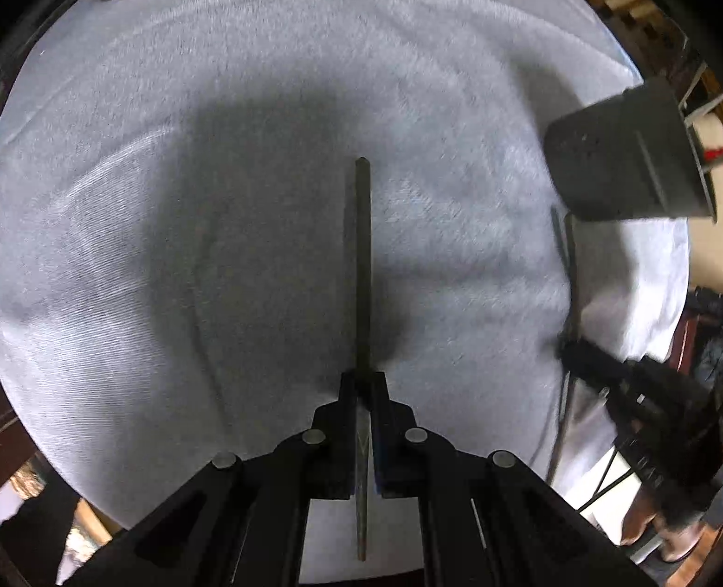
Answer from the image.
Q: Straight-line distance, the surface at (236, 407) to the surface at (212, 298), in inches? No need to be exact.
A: 2in
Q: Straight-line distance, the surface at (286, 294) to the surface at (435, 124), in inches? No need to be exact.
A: 5in
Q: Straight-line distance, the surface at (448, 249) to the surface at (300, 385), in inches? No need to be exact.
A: 4in
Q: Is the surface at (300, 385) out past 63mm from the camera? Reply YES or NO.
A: YES
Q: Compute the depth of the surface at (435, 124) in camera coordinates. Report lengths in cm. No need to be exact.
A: 14cm
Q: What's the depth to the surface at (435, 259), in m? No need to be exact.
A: 0.14m
